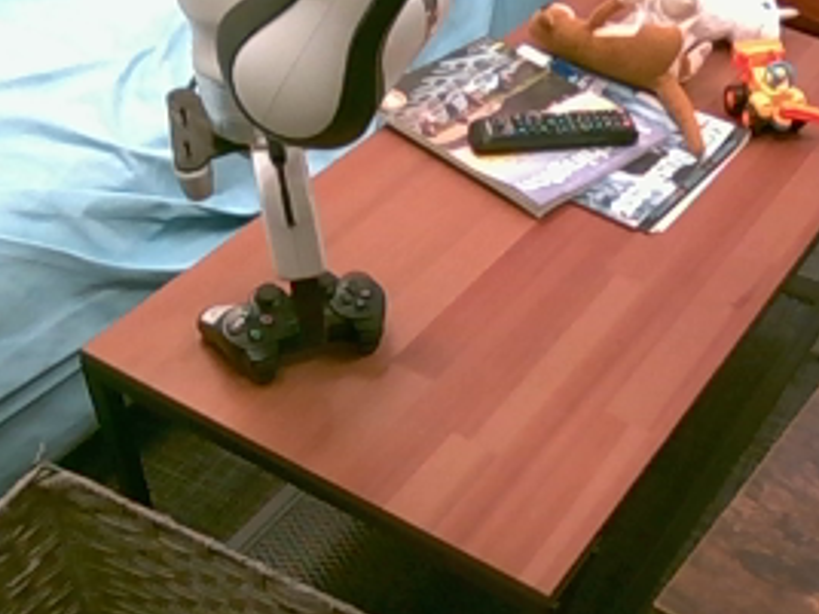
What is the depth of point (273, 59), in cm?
66.6
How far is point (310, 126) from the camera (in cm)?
69.0
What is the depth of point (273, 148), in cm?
79.5
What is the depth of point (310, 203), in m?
0.806
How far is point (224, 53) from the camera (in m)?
0.686
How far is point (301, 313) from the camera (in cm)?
92.2
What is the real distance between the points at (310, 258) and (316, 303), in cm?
9.2
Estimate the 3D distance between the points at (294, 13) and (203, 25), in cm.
14.5
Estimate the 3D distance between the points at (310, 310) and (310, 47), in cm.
29.2
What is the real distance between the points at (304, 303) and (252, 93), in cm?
25.0
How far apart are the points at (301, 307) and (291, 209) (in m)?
0.133
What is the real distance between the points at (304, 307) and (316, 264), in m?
0.089
